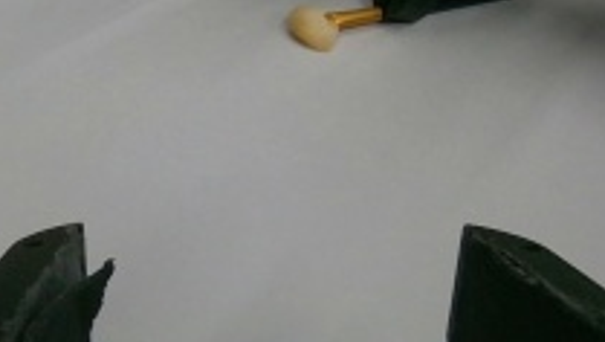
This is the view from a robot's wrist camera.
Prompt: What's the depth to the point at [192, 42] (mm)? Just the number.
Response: 302

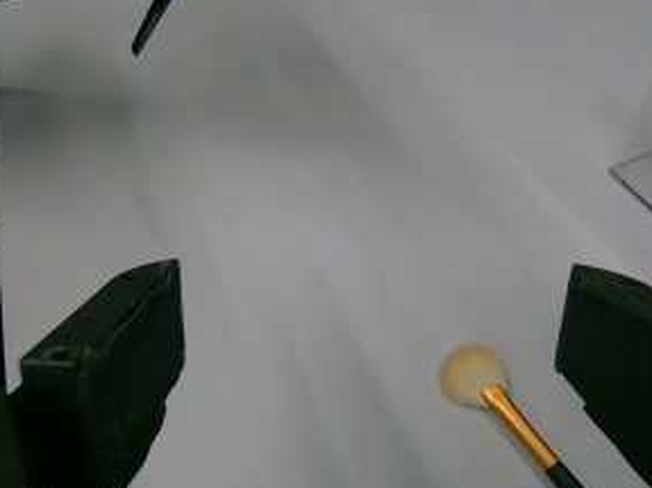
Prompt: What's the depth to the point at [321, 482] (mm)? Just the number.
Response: 187

